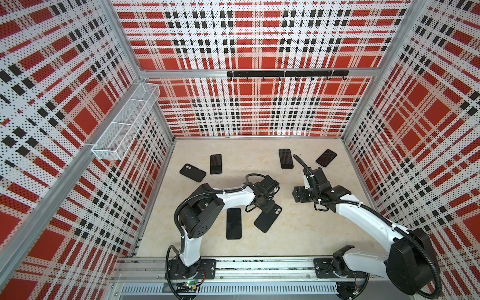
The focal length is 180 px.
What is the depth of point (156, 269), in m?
0.76
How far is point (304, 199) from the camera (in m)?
0.77
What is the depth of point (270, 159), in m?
1.12
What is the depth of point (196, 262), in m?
0.64
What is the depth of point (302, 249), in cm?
80.1
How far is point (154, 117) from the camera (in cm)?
108.3
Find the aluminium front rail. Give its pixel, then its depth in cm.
(142, 268), 76.4 cm
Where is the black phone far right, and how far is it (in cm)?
(327, 157), 115.7 cm
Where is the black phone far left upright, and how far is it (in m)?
(216, 164), 1.218 m
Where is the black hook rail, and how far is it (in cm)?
(230, 74), 89.5 cm
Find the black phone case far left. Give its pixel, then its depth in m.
(190, 171), 1.067 m
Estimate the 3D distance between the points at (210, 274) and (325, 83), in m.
1.06
